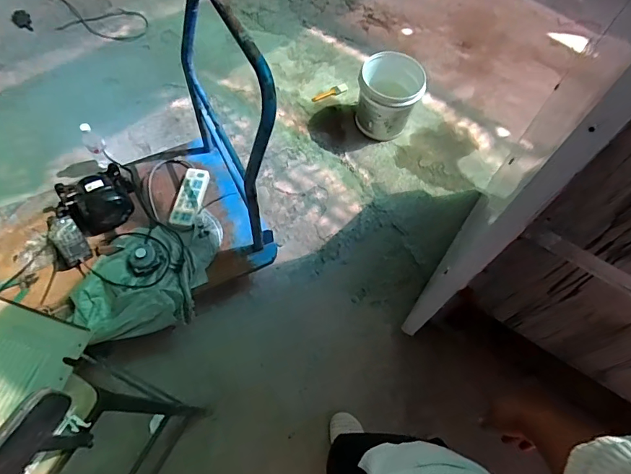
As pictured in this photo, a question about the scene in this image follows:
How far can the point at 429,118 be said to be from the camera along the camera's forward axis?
1873mm

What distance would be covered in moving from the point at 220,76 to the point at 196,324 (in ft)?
3.632

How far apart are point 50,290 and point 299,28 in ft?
5.205

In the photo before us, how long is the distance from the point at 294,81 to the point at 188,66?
31.33 inches

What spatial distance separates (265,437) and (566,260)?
3.446 feet

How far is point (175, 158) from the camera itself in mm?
1530

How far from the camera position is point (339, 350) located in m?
1.493

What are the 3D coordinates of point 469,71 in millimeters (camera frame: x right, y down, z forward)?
(726, -780, 2016)

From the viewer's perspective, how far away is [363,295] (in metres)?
1.549

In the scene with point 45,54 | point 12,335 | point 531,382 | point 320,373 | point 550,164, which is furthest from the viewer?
point 45,54

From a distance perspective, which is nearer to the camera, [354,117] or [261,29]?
[354,117]

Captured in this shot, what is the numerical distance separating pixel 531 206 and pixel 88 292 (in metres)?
1.204

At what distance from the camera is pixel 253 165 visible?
1.021 meters

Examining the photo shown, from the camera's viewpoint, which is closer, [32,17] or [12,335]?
[12,335]

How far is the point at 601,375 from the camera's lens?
38.88 inches

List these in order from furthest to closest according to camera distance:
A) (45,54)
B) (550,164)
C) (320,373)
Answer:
(45,54) → (320,373) → (550,164)

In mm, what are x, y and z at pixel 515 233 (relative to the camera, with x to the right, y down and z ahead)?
(373, -6, 797)

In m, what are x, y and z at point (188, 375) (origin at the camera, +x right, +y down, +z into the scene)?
(-0.408, 0.445, 1.380)

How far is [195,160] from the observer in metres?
1.542

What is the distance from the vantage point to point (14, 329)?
74.5cm

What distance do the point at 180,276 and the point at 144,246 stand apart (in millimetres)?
154

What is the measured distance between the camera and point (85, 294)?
1279 mm

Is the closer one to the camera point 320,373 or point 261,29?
point 320,373
